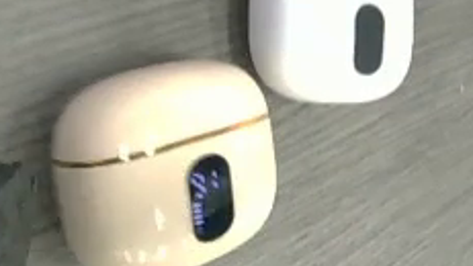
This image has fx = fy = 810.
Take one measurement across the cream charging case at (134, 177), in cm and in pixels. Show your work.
Physical size ≈ 4.9 cm
Opposite edges: (56, 193), (273, 150)
Apparent size = √((273 - 56)² + (193 - 150)²) = 221 px
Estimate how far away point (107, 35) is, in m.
0.177
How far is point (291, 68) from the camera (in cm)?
19.5
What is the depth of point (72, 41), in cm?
17.1
